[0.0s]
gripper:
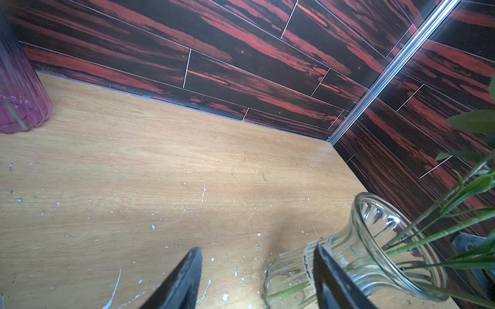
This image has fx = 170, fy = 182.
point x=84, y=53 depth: 15.2 inches
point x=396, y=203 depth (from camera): 25.6 inches
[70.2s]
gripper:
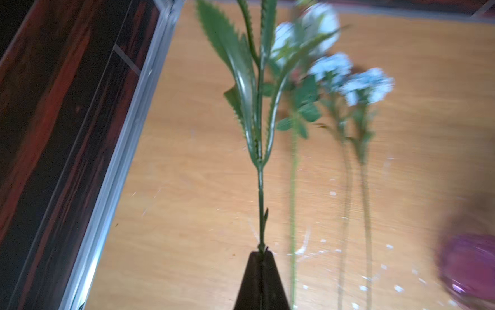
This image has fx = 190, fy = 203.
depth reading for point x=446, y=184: 11.1 inches
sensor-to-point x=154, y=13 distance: 17.6 inches
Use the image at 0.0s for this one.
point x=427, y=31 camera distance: 24.3 inches
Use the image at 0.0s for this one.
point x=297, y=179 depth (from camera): 21.1 inches
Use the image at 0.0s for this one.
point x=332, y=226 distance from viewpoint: 18.1 inches
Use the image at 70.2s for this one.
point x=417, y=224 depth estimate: 10.8 inches
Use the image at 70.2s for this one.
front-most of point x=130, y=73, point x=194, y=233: point x=194, y=233
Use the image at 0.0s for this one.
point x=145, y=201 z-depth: 11.6 inches
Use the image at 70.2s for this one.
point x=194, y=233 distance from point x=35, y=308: 10.9 inches
